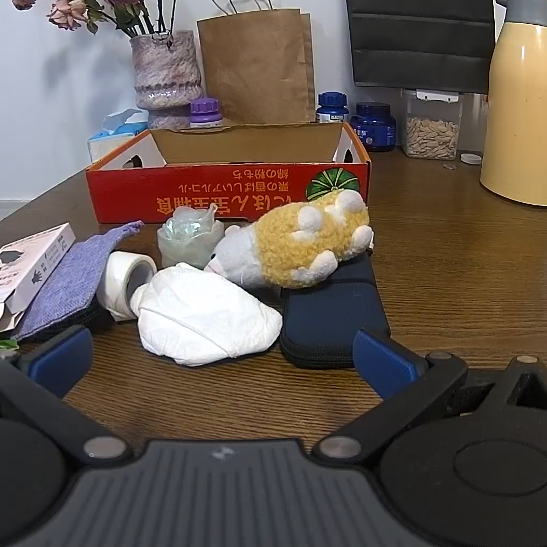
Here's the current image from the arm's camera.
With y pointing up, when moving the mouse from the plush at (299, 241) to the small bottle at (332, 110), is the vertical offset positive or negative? positive
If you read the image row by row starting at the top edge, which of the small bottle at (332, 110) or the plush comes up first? the small bottle
